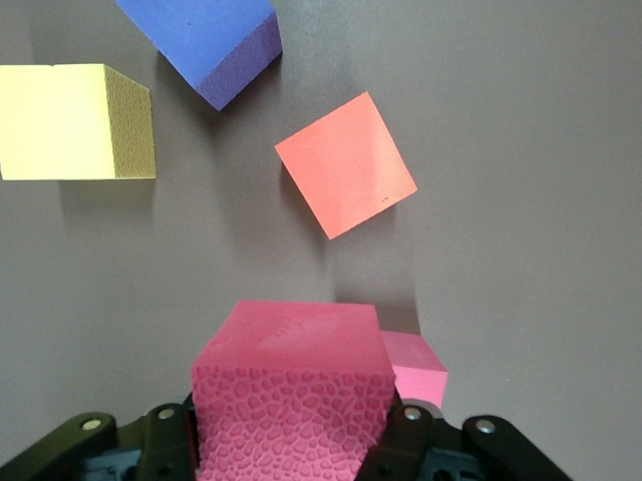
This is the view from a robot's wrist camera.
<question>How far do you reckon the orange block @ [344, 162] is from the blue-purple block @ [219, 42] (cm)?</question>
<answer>9.2 cm</answer>
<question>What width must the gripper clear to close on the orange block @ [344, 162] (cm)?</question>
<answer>5.9 cm</answer>
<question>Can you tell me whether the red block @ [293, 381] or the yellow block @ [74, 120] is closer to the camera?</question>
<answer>The red block</answer>
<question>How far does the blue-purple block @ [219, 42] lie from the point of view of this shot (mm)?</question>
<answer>206 mm</answer>
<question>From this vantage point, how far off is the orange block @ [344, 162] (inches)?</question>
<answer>8.6 in</answer>
